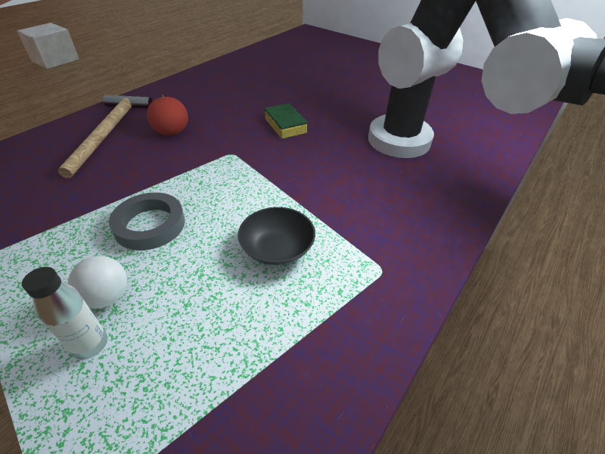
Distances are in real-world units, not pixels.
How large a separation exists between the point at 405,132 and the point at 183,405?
0.625 metres

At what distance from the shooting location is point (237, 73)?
106.3 centimetres

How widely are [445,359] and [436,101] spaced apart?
76.5 cm

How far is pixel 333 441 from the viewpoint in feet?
1.271

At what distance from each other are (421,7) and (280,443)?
0.664m

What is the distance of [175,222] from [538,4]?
1.944 ft

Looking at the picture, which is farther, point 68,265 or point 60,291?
point 68,265

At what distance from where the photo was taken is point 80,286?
0.450m

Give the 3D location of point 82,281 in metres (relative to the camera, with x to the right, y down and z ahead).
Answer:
(-0.269, 0.067, 0.450)

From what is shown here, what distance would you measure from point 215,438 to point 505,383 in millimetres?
1014

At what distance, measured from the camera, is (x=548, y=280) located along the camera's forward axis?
1368 millimetres

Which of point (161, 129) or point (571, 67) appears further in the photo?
point (161, 129)

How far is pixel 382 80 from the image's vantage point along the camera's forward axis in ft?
3.441

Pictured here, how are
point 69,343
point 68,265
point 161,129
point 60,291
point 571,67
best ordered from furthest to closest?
point 161,129
point 68,265
point 571,67
point 69,343
point 60,291

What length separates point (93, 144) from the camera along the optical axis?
74.7 centimetres

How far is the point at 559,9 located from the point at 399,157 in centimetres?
64.2

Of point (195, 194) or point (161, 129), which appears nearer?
point (195, 194)

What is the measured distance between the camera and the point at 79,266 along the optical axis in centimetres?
46.1

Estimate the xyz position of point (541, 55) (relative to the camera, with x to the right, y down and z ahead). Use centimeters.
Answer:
(30.1, -21.6, 46.5)

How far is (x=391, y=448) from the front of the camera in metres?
0.959

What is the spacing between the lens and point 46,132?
0.811 meters

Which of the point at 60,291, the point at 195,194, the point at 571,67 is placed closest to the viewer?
the point at 60,291

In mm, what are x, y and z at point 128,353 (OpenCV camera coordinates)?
(-212, 155, 450)
